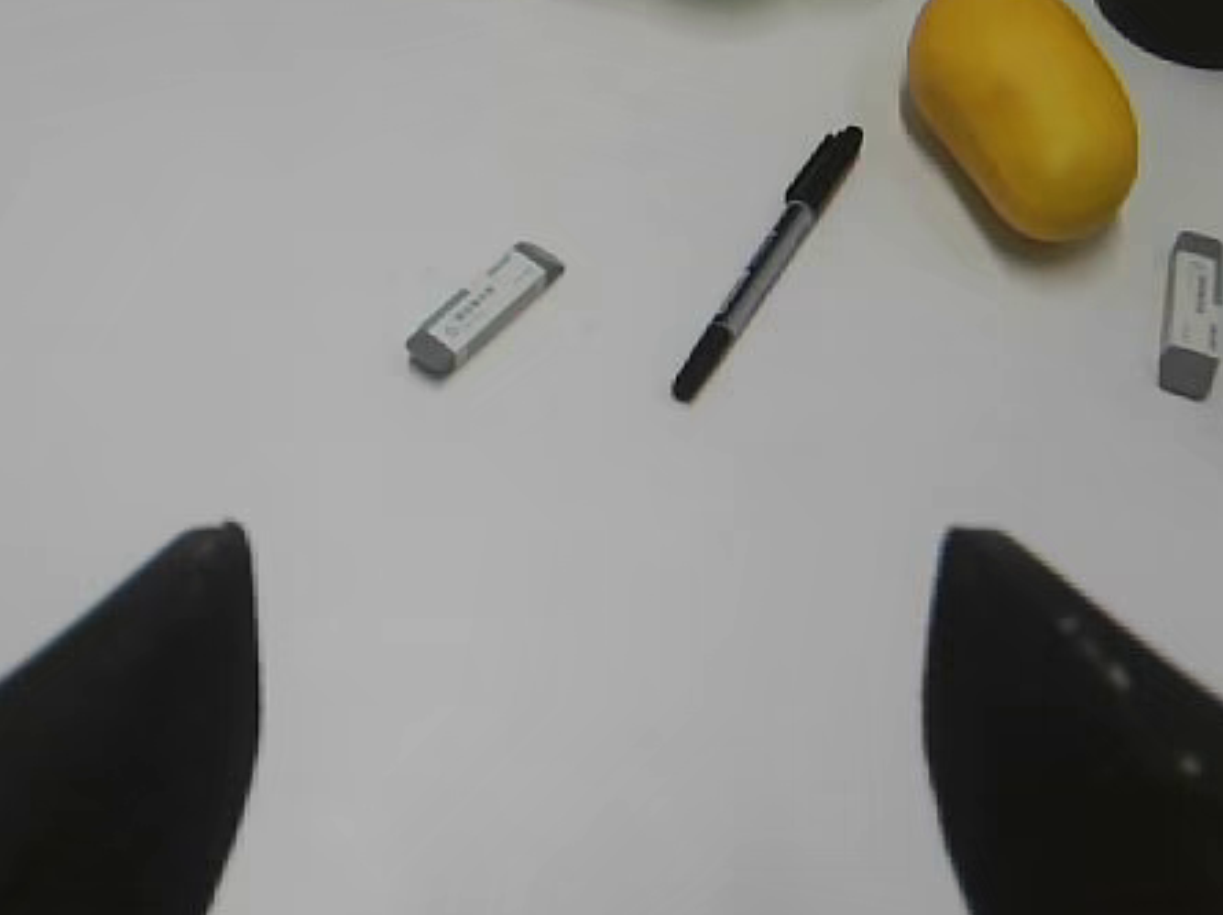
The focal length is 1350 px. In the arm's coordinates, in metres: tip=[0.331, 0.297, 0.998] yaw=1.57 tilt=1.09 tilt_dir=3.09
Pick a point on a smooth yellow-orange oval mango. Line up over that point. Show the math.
Smooth yellow-orange oval mango: pixel (1012, 83)
Going straight down, the gripper lands: below the picture
Gap right in the picture ≈ 0.167 m
Gap up in the picture ≈ 0.292 m
Picture right, in the arm's axes = (cos(yaw), sin(yaw)) = (cos(1.57), sin(1.57)) = (0.001, 1.000)
Picture up, in the arm's axes = (-sin(yaw), cos(yaw)) = (-1.000, 0.001)
Move = gap right * picture right + gap up * picture up = 0.167 * (0.001, 1.000) + 0.292 * (-1.000, 0.001) = (-0.292, 0.167) m
Target = tip + move = (0.331, 0.297) + (-0.292, 0.167) = (0.039, 0.464) m
Length of the move = sqrt((-0.292)^2 + 0.167^2) = 0.336 m
Already lined up (within 0.02 m)? 0.336 >= 0.02, so no
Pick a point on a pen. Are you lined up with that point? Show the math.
Pen: pixel (836, 152)
Going straight down, the gripper lands: below the picture
Gap right in the picture ≈ 0.116 m
Gap up in the picture ≈ 0.293 m
Picture right, in the arm's axes = (cos(yaw), sin(yaw)) = (cos(1.57), sin(1.57)) = (0.001, 1.000)
Picture up, in the arm's axes = (-sin(yaw), cos(yaw)) = (-1.000, 0.001)
Move = gap right * picture right + gap up * picture up = 0.116 * (0.001, 1.000) + 0.293 * (-1.000, 0.001) = (-0.293, 0.116) m
Target = tip + move = (0.331, 0.297) + (-0.293, 0.116) = (0.038, 0.413) m
Length of the move = sqrt((-0.293)^2 + 0.116^2) = 0.315 m
Lined up (within 0.02 m)? 0.315 >= 0.02, so no
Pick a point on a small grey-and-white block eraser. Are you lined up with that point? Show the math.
Small grey-and-white block eraser: pixel (498, 295)
Going straight down, the gripper lands: below the picture
Gap right in the picture ≈ -0.002 m
Gap up in the picture ≈ 0.220 m
Picture right, in the arm's axes = (cos(yaw), sin(yaw)) = (cos(1.57), sin(1.57)) = (0.001, 1.000)
Picture up, in the arm's axes = (-sin(yaw), cos(yaw)) = (-1.000, 0.001)
Move = gap right * picture right + gap up * picture up = -0.002 * (0.001, 1.000) + 0.220 * (-1.000, 0.001) = (-0.220, -0.002) m
Target = tip + move = (0.331, 0.297) + (-0.220, -0.002) = (0.111, 0.295) m
Length of the move = sqrt((-0.220)^2 + (-0.002)^2) = 0.220 m
Lined up (within 0.02 m)? 0.220 >= 0.02, so no
